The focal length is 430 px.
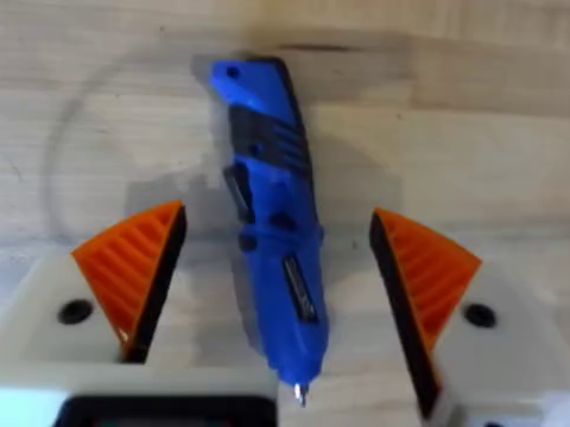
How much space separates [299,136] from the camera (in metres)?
0.240

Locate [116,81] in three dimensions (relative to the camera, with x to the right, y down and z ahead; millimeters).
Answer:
(-96, -75, 243)

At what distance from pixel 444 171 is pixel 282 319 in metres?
0.165

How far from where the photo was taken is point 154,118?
0.253 meters

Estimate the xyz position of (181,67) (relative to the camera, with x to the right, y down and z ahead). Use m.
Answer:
(-0.061, -0.086, 0.250)

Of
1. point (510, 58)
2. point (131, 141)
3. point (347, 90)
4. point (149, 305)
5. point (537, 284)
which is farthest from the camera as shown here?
point (537, 284)

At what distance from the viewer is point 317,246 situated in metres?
0.243

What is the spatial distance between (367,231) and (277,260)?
0.099 m

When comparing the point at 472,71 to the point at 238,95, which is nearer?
the point at 238,95

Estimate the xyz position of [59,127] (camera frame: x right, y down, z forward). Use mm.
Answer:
(-128, -49, 241)

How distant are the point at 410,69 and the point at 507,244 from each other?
16.0 cm

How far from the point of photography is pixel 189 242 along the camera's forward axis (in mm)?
278

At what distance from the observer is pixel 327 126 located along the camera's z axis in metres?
0.282

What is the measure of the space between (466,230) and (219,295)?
189mm

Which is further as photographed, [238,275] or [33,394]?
[238,275]

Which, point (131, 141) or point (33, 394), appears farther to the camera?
point (131, 141)

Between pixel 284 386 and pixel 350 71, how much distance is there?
0.228 meters

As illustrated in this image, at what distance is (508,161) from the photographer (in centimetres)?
32.5

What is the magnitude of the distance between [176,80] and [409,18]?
153 millimetres

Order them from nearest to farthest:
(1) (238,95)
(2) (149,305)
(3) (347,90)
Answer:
(2) (149,305) → (1) (238,95) → (3) (347,90)

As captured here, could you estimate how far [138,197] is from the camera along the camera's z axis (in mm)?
262

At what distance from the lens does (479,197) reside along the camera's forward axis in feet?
1.069

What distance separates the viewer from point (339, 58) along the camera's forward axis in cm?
27.3
